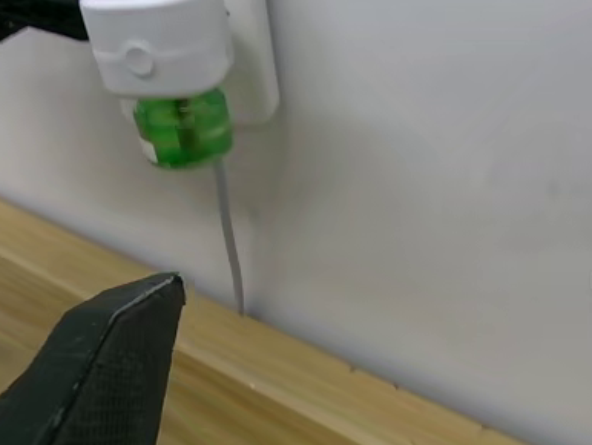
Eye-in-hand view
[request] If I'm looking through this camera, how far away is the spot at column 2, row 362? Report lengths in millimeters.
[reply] 445mm.
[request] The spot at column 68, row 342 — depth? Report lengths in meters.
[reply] 0.07m.
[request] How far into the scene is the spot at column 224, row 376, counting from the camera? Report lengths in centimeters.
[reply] 42cm.
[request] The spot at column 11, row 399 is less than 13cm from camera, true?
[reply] Yes.
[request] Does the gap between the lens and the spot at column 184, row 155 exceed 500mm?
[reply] No.
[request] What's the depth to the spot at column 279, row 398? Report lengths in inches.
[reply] 16in.
